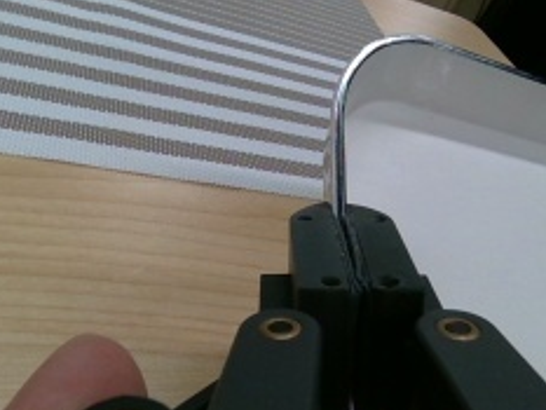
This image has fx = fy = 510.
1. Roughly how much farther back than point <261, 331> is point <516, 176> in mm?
105 mm
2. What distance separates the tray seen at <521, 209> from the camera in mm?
169 mm
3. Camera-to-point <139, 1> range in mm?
318 mm
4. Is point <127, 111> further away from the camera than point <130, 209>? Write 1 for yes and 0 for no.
1
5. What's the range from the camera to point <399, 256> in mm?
85 mm
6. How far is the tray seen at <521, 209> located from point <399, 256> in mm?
105 mm
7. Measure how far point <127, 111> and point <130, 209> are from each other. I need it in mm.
63 mm
